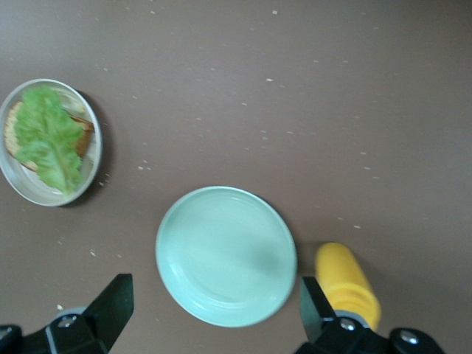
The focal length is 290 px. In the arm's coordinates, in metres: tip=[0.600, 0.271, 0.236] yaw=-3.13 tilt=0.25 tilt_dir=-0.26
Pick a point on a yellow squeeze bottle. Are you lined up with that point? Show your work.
Yellow squeeze bottle: pixel (343, 282)
Going straight down, the gripper lands at: (268, 215)
Offset right in the picture ≈ 0.082 m
Offset up in the picture ≈ -0.041 m
Picture right, in the arm's axes = (cos(yaw), sin(yaw)) = (cos(-3.13), sin(-3.13)) = (-1.000, -0.012)
Picture up, in the arm's axes = (-sin(yaw), cos(yaw)) = (0.012, -1.000)
Move = offset right · picture right + offset up · picture up = 0.082 · (-1.000, -0.012) + (-0.041) · (0.012, -1.000) = (-0.082, 0.040) m
Target = tip + move = (0.600, 0.271) + (-0.082, 0.040) = (0.518, 0.311) m
Distance to move = √((-0.082)² + 0.040²) = 0.091 m
Lined up (within 0.02 m)? 0.091 ≥ 0.02, so no
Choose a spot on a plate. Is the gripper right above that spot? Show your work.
Plate: pixel (226, 254)
Going straight down, the gripper lands at: (268, 215)
Offset right in the picture ≈ -0.063 m
Offset up in the picture ≈ -0.062 m
Picture right, in the arm's axes = (cos(yaw), sin(yaw)) = (cos(-3.13), sin(-3.13)) = (-1.000, -0.012)
Picture up, in the arm's axes = (-sin(yaw), cos(yaw)) = (0.012, -1.000)
Move = offset right · picture right + offset up · picture up = -0.063 · (-1.000, -0.012) + (-0.062) · (0.012, -1.000) = (0.062, 0.063) m
Target = tip + move = (0.600, 0.271) + (0.062, 0.063) = (0.662, 0.334) m
Distance to move = √(0.062² + 0.063²) = 0.088 m
Lined up (within 0.02 m)? 0.088 ≥ 0.02, so no
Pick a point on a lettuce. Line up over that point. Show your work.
Lettuce: pixel (48, 134)
Going straight down, the gripper lands at: (268, 215)
Offset right in the picture ≈ -0.335 m
Offset up in the picture ≈ 0.117 m
Picture right, in the arm's axes = (cos(yaw), sin(yaw)) = (cos(-3.13), sin(-3.13)) = (-1.000, -0.012)
Picture up, in the arm's axes = (-sin(yaw), cos(yaw)) = (0.012, -1.000)
Move = offset right · picture right + offset up · picture up = -0.335 · (-1.000, -0.012) + 0.117 · (0.012, -1.000) = (0.336, -0.113) m
Target = tip + move = (0.600, 0.271) + (0.336, -0.113) = (0.936, 0.158) m
Distance to move = √(0.336² + (-0.113)²) = 0.354 m
Lined up already (within 0.02 m)? 0.354 ≥ 0.02, so no
